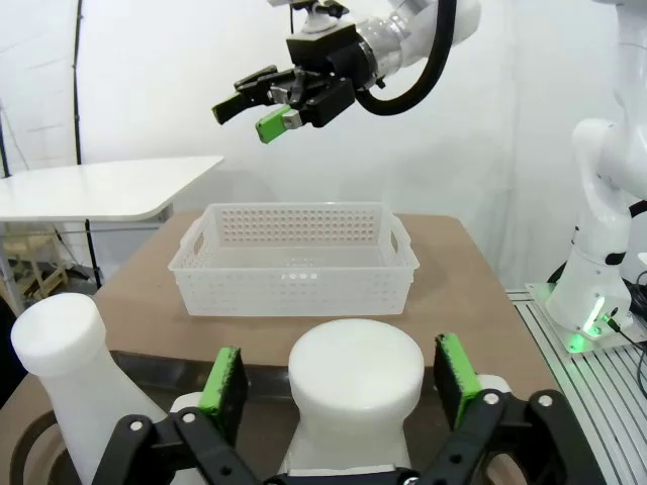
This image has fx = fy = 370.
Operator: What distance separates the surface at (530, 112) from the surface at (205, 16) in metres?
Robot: ~1.402 m
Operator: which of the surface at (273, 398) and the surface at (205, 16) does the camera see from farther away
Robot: The surface at (205, 16)
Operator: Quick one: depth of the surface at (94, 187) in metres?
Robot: ~0.930 m
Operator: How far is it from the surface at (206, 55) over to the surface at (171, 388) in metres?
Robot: ~1.274 m
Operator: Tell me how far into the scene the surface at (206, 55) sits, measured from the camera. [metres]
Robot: ~1.205 m
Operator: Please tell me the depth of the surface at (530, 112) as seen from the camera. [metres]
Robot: ~1.364 m
